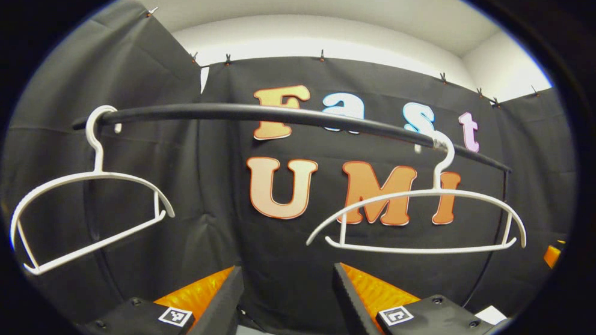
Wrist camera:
[request] Estimate, in the real 3D scene, the distance from the spot at pixel (x=254, y=168) to the spot at pixel (x=266, y=319). In cm, please.
[reply] ~113.6 cm
[request] How far is the spot at pixel (x=249, y=227) beyond the black rail at (x=288, y=114) as seen from the camera, in cm?
[reply] The spot at pixel (x=249, y=227) is 75.3 cm farther back.
[request] How far away from the viewer does the spot at pixel (x=317, y=292) sit, in cm?
[reply] 83.1 cm from the camera.
[request] distance camera the spot at pixel (x=406, y=169)
In cm, please.
[reply] 83.9 cm, roughly.
